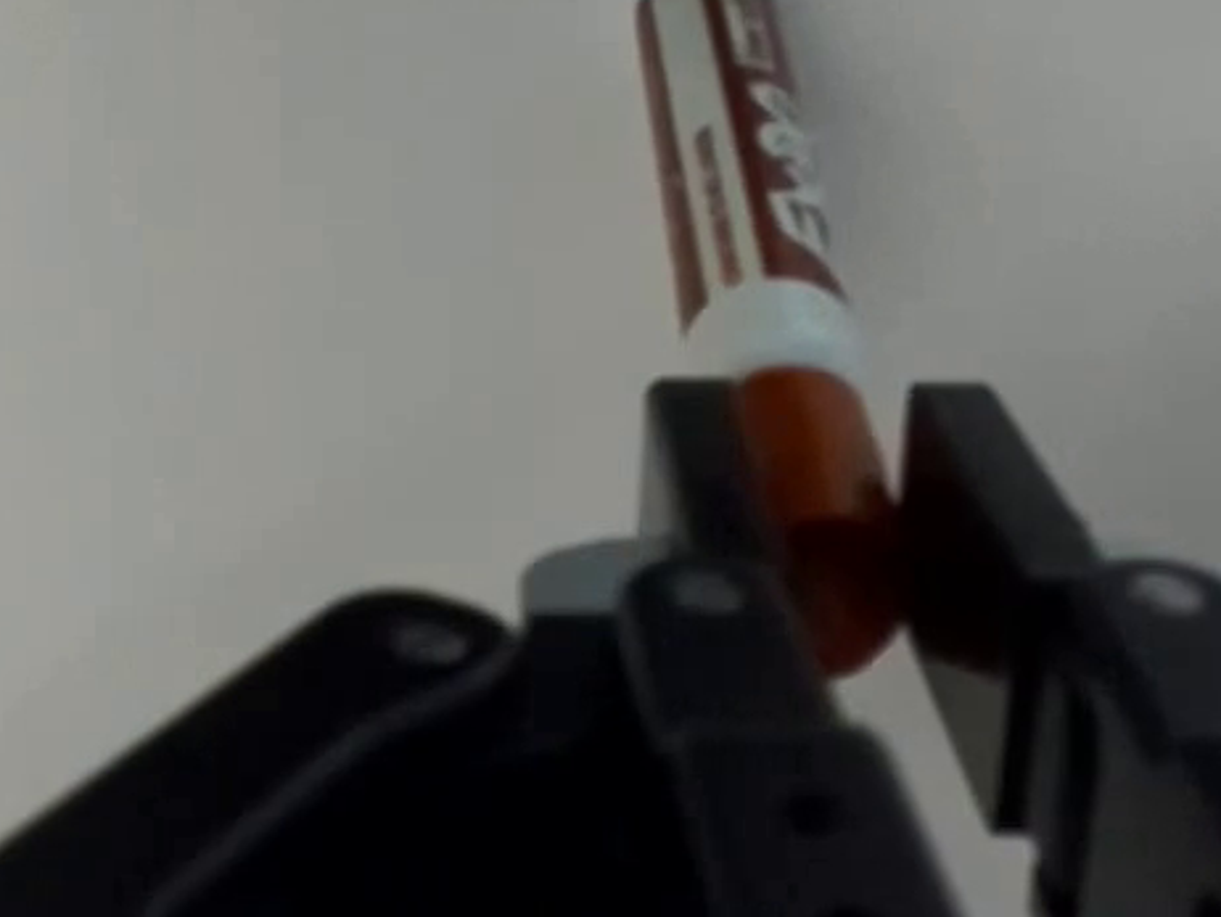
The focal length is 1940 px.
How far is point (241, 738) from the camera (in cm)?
11.0
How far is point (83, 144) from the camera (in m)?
0.249
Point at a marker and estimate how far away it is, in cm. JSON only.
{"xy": [759, 297], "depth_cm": 18.4}
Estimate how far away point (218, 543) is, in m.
0.253
